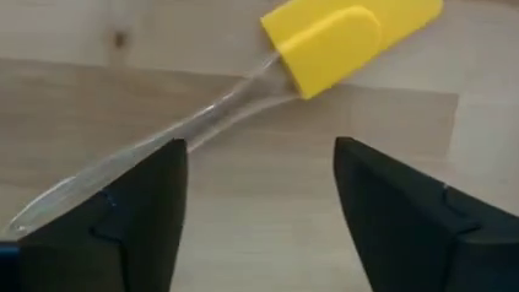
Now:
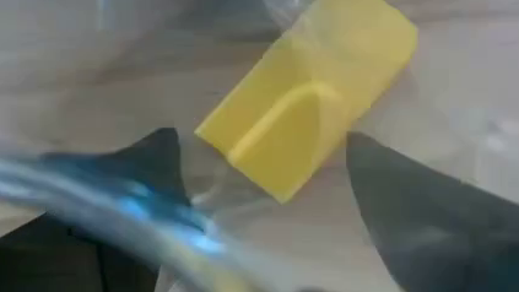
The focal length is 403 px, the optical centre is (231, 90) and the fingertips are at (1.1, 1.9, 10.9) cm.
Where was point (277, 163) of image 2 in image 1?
[319, 62]
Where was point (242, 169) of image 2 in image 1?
[288, 60]
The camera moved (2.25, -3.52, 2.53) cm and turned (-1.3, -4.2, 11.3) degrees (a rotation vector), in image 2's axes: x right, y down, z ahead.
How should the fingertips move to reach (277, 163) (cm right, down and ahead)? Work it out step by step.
Same point in image 1: (319, 62)
Lens distortion: small
Without the rotation = (319, 62) rotated by (1.3, 4.2, -11.3) degrees = (342, 32)
Shift in y = 32 - 163 = -131 px
Pixels from centre = 32 - 90 = -58 px
Depth = (focal length * move down - pixels from centre * move ahead) / shift = (403 * (-3.52) - (-58) * 2.53) / (-131) = (-1418.56 - (-146.74)) / (-131) = -1271.82 / (-131) = 9.7 cm
Right of the camera = (x - centre x) * depth / focal length = (277 - 231) * 9.7 / 403 = 1.1 cm
Down from the camera = (y - centre y) * depth / focal length = (163 - 90) * 9.7 / 403 = 1.8 cm
Offset = (right, down, depth) - fingertips = (1.1, 1.8, 9.7) - (1.1, 1.9, 10.9) = (0.0, -0.1, -1.2) cm
Between the fingers? yes
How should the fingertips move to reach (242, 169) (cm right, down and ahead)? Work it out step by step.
Same point in image 1: (288, 60)
Lens distortion: small
Without the rotation = (288, 60) rotated by (1.3, 4.2, -11.3) degrees = (310, 37)
Shift in y = 37 - 169 = -132 px
Pixels from centre = 37 - 90 = -53 px
Depth = (focal length * move down - pixels from centre * move ahead) / shift = (403 * (-3.52) - (-53) * 2.53) / (-132) = (-1418.56 - (-134.09)) / (-132) = -1284.47 / (-132) = 9.7 cm
Right of the camera = (x - centre x) * depth / focal length = (242 - 231) * 9.7 / 403 = 0.3 cm
Down from the camera = (y - centre y) * depth / focal length = (169 - 90) * 9.7 / 403 = 1.9 cm
Offset = (right, down, depth) - fingertips = (0.3, 1.9, 9.7) - (1.1, 1.9, 10.9) = (-0.8, 0.0, -1.2) cm
Between the fingers? yes
